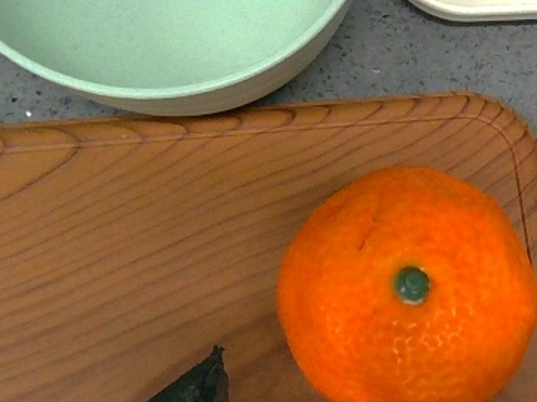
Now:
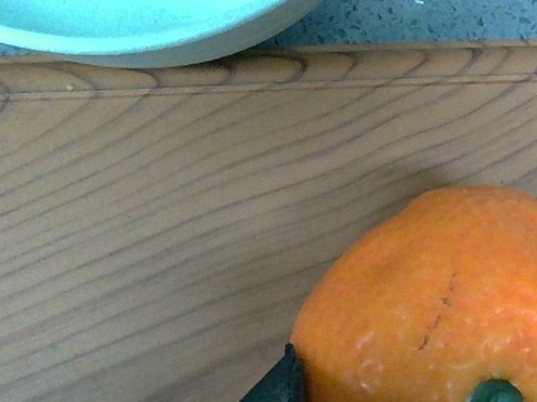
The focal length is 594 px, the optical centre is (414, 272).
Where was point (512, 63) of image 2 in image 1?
[444, 106]
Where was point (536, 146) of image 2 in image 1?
[466, 164]
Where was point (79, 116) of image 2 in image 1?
[130, 156]
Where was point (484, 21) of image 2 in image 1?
[424, 82]
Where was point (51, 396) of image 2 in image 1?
[103, 363]
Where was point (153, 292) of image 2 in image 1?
[183, 281]
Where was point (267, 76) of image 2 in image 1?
[267, 123]
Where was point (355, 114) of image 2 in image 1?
[332, 147]
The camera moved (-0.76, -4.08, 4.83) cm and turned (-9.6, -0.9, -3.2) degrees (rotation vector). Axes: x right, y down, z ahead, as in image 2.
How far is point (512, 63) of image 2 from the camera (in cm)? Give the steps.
In image 1: (444, 106)
Lens distortion: small
With the camera's turn undone = (444, 106) rotated by (9.6, 0.9, 3.2) degrees = (468, -5)
Disparity in y = -5 - 63 = -68 px
Pixels from centre = -5 - 272 = -277 px
Depth = (focal length * move down - pixels from centre * move ahead) / disparity = (594 * (-4.08) - (-277) * 4.83) / (-68) = (-2423.52 - (-1337.91)) / (-68) = -1085.61 / (-68) = 16.0 cm
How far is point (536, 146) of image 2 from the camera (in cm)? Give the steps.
In image 1: (466, 164)
Lens distortion: small
With the camera's turn undone = (466, 164) rotated by (9.6, 0.9, 3.2) degrees = (487, 60)
Disparity in y = 60 - 146 = -86 px
Pixels from centre = 60 - 272 = -212 px
Depth = (focal length * move down - pixels from centre * move ahead) / disparity = (594 * (-4.08) - (-212) * 4.83) / (-86) = (-2423.52 - (-1023.96)) / (-86) = -1399.56 / (-86) = 16.3 cm
